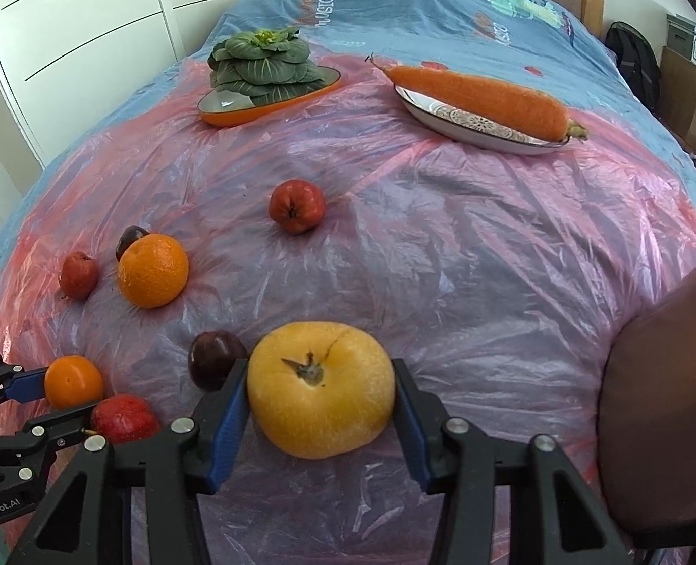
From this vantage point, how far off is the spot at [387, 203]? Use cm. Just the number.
17.6
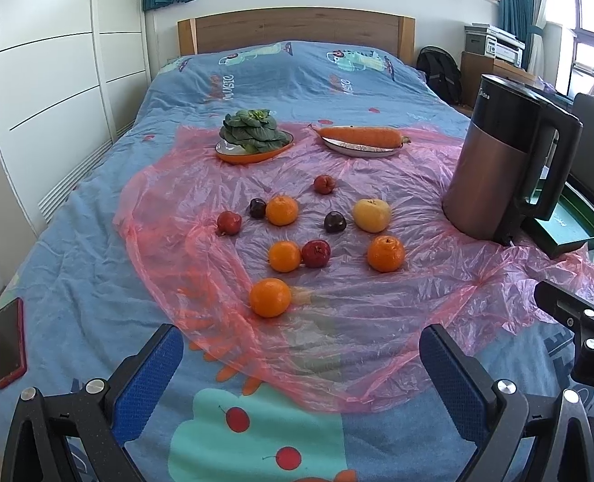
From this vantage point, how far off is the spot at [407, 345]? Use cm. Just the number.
23.7
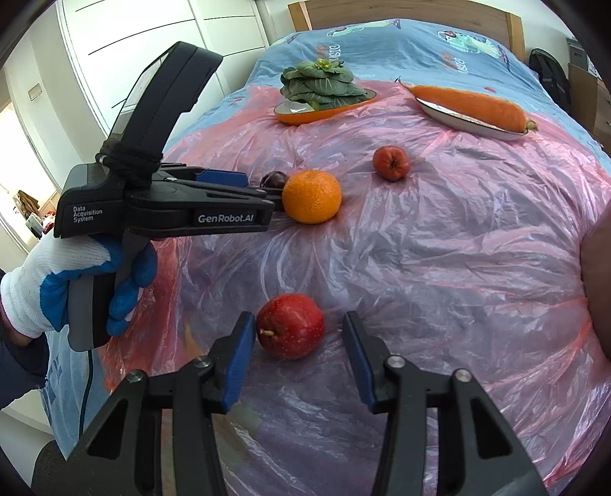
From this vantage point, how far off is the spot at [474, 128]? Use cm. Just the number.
19.3
